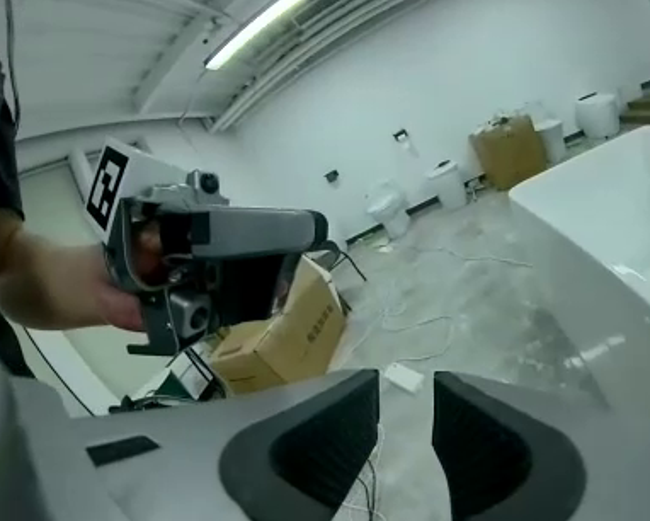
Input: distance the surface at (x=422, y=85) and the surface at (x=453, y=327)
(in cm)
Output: ~303.7 cm
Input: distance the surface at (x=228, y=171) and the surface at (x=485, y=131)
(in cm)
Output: ~340.1 cm
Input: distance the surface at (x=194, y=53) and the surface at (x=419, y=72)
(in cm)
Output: ~261.3 cm
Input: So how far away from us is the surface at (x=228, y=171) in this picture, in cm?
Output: ~367.5 cm
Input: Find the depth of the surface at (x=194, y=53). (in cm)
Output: ~229.3 cm
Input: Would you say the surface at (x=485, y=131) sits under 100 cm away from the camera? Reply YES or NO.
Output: NO
